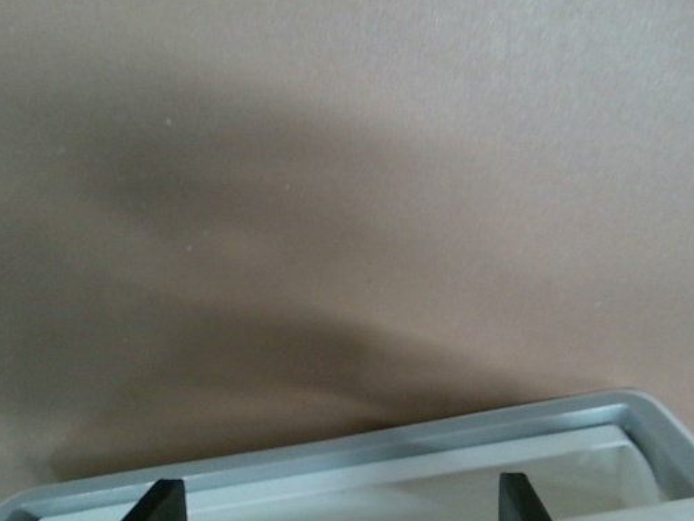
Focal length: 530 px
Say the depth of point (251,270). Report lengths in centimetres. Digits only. 20.5
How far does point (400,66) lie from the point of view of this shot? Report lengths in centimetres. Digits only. 17.8
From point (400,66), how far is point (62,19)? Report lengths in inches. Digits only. 4.3
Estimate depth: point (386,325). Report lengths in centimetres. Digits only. 21.1
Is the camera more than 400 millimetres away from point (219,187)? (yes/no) No.
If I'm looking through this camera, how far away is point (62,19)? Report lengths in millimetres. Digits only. 178
